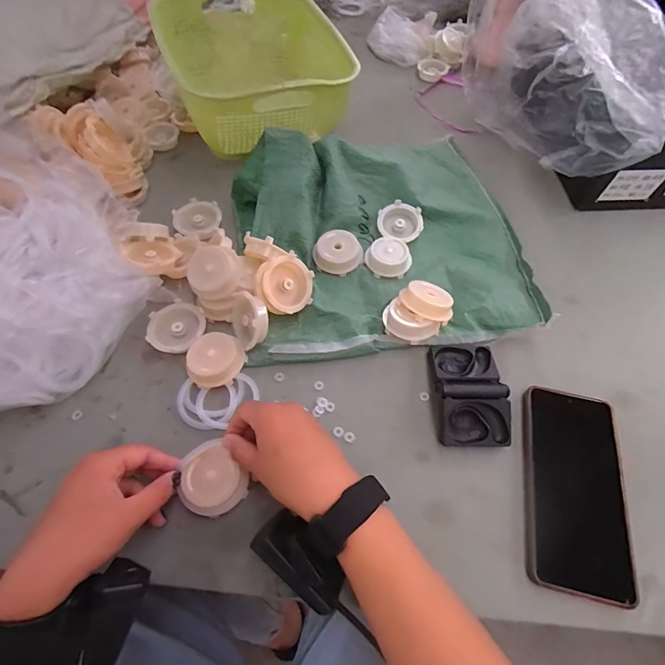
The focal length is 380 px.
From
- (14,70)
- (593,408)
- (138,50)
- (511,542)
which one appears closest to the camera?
(511,542)

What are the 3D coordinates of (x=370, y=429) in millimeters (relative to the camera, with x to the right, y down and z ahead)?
(37, 93, 363)

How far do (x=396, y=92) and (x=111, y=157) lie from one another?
0.451 m

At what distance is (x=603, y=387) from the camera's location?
1.235ft

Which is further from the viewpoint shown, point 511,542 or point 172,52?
point 172,52

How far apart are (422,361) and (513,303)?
11.6 centimetres

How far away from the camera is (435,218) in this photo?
474 mm

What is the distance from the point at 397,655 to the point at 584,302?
0.391 m

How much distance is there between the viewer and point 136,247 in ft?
1.418

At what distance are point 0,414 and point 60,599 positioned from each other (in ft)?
0.679

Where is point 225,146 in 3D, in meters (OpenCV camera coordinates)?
(-0.142, -0.245, 0.503)

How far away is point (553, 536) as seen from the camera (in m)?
0.313

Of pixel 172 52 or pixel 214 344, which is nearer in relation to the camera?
pixel 214 344

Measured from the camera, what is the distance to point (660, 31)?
386mm

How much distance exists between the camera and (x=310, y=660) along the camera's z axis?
0.357m

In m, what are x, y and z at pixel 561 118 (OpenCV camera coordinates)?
(0.291, -0.273, 0.485)

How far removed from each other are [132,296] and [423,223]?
33.5 cm

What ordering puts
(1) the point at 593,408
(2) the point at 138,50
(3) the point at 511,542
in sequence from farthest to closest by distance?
(2) the point at 138,50
(1) the point at 593,408
(3) the point at 511,542

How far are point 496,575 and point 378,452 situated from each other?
5.11 inches

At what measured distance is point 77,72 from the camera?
519 millimetres

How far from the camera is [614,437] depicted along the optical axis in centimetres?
34.9

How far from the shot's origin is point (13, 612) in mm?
231

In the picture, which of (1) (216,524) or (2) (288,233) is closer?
(1) (216,524)
